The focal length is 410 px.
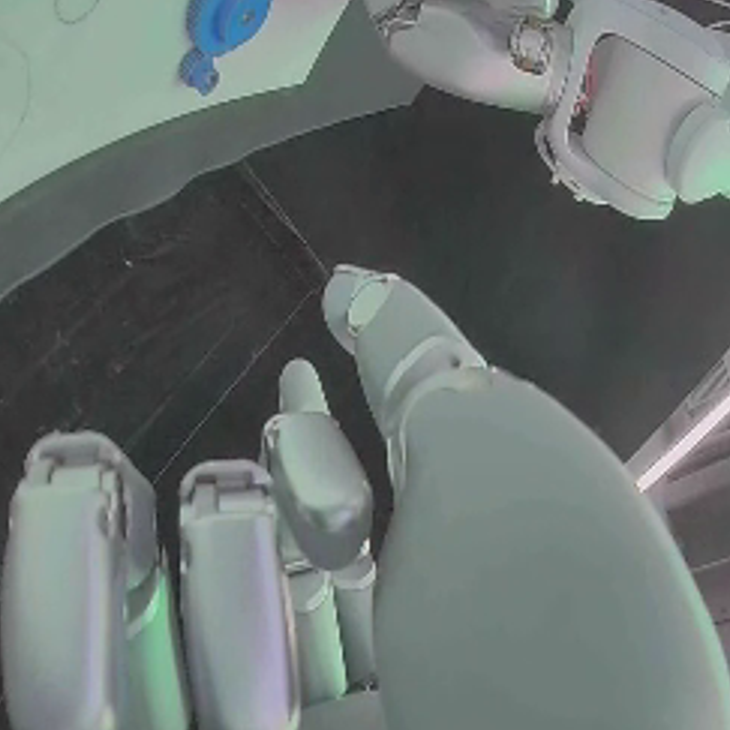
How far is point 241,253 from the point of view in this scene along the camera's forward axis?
2.885ft

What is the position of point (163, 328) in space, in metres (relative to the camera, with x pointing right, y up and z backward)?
(-0.402, 0.067, -0.768)

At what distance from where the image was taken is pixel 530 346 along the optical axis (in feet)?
3.443

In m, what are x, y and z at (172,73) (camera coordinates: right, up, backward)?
(-0.125, 0.152, -0.227)

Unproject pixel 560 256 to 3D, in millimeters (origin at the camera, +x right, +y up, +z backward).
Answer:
(494, 237, -963)

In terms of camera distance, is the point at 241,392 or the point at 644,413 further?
the point at 644,413

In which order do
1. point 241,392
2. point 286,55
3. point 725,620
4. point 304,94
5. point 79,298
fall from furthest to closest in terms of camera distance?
point 725,620
point 241,392
point 79,298
point 304,94
point 286,55

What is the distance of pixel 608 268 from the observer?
0.962 metres

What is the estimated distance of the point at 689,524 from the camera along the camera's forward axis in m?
2.217

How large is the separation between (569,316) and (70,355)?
3.788ft

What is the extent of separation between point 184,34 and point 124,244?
618 mm

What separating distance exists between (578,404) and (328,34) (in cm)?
105.8

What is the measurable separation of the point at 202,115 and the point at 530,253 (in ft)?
2.851

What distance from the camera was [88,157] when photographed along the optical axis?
0.215 m

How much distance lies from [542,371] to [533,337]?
8.7 centimetres

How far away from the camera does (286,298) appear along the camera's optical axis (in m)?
0.939

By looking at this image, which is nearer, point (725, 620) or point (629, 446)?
point (629, 446)

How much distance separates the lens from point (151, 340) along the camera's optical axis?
75.4cm

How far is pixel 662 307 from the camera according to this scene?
3.212 ft

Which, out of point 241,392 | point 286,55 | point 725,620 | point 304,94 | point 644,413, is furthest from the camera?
point 725,620

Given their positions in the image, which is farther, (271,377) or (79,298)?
(271,377)

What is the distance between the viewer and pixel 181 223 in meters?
0.792

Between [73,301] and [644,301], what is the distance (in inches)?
53.57
